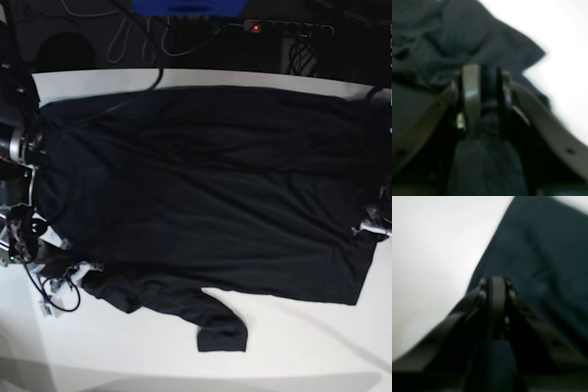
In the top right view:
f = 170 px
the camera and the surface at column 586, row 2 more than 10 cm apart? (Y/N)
Y.

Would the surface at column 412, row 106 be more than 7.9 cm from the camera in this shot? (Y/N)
Y.

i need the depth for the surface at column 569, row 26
15 cm.

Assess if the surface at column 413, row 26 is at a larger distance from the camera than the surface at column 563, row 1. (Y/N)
Y.

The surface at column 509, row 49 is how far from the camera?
14 cm.

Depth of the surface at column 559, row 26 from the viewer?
15 cm.

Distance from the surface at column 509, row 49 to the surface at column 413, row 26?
11 cm.

